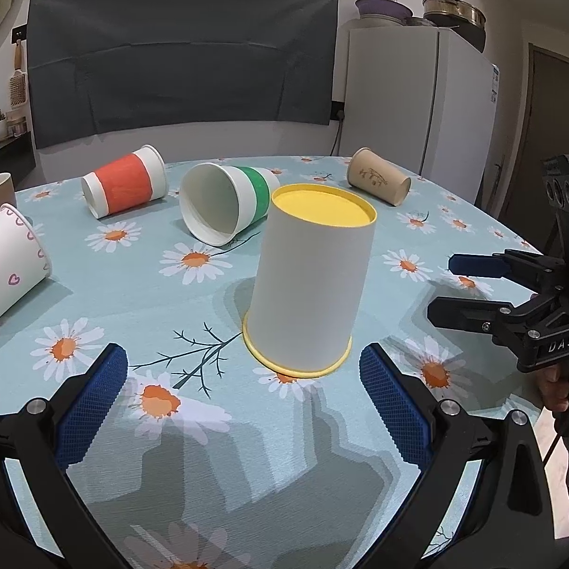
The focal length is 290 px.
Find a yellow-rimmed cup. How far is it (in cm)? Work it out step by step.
Pixel: (298, 322)
Edge pixels: (258, 270), (361, 292)
Apparent size = sqrt((361 - 258)^2 + (292 - 270)^2) = 105 px
Actual size: about 5.5 cm
Depth = focal length * actual size / apparent size = 290 * 5.5 / 105 = 15.2 cm
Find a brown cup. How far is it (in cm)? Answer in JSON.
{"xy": [372, 174], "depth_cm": 38.3}
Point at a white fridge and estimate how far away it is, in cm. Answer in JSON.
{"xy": [421, 93], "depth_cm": 68.9}
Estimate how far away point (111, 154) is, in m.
0.889
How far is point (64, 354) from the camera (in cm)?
15.4
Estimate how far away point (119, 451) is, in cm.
11.1
